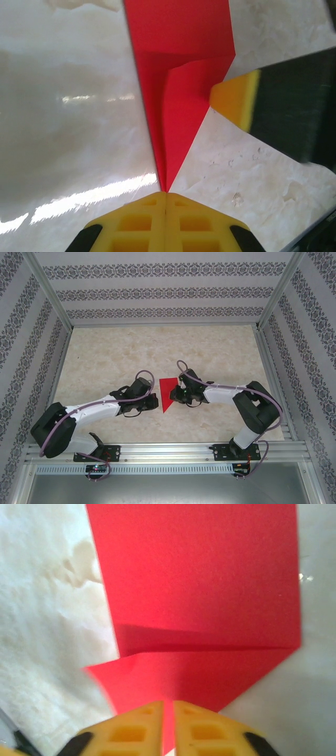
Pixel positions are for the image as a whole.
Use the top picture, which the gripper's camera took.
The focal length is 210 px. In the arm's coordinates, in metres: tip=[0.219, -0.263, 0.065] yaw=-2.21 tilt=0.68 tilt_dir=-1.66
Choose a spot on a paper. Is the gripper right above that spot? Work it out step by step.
Paper: pixel (178, 63)
Going straight down, the gripper lands at: (120, 170)
Error right in the picture: about 0.046 m
Error up in the picture: about 0.074 m
Picture right, in the arm's axes = (cos(yaw), sin(yaw)) = (cos(-2.21), sin(-2.21)) = (-0.597, -0.803)
Picture up, in the arm's axes = (-sin(yaw), cos(yaw)) = (0.803, -0.597)
Move = error right * picture right + error up * picture up = 0.046 * (-0.597, -0.803) + 0.074 * (0.803, -0.597) = (0.032, -0.081) m
New position = tip + move = (0.219, -0.263) + (0.032, -0.081) = (0.251, -0.344) m
Distance to move = sqrt(0.032^2 + (-0.081)^2) = 0.087 m
Lined up (within 0.02 m)? 0.087 >= 0.02, so no
